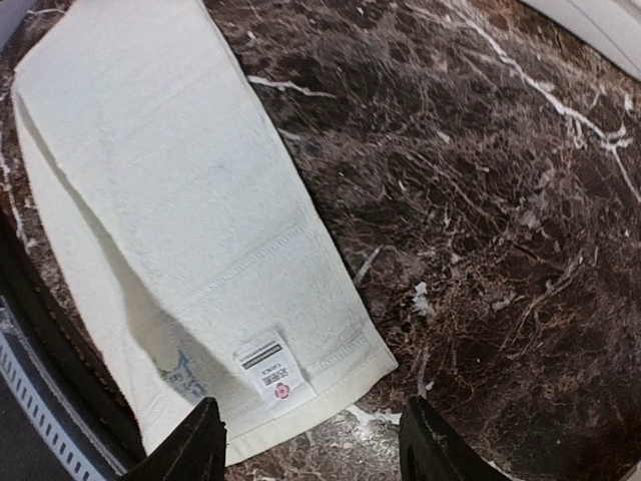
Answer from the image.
If something struck the white towel at (205, 275) on its left as seen in the photo, would the white towel at (205, 275) move toward the edge or the middle of the frame?
The middle
With x growing to the right, is centre_x minus the white towel at (205, 275)'s x less than zero?
No
